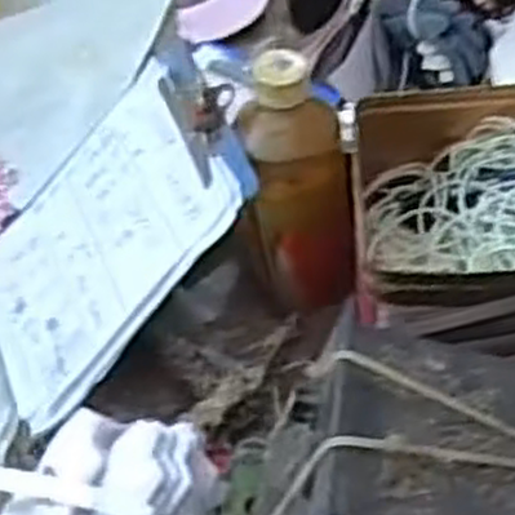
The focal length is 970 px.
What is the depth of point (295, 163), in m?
0.560
